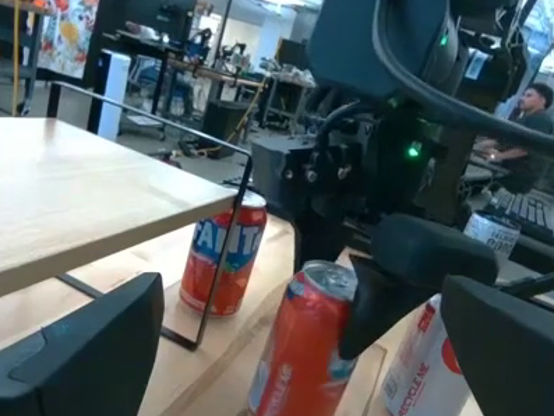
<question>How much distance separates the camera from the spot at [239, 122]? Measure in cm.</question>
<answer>383.6 centimeters</answer>
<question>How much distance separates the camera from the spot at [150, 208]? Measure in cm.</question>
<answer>27.2 centimeters</answer>
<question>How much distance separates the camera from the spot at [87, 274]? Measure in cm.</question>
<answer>46.2 centimeters</answer>
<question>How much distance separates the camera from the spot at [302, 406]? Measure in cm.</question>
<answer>31.1 centimeters</answer>
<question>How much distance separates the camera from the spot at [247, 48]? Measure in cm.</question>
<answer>414.0 centimeters</answer>
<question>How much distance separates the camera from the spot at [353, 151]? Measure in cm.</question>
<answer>27.4 centimeters</answer>
